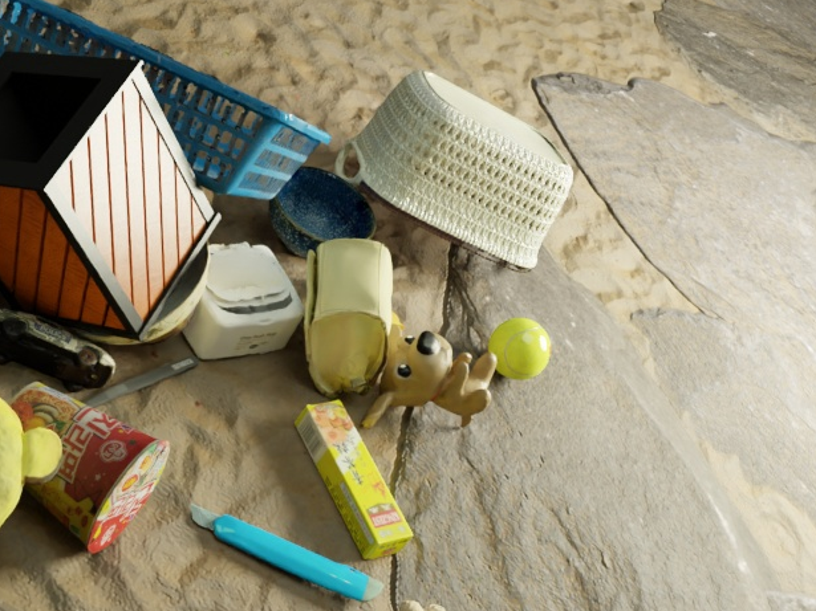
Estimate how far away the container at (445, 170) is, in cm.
135.2
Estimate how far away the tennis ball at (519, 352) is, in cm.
127.5
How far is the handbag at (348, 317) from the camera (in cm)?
115.0
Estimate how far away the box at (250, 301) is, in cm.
112.7
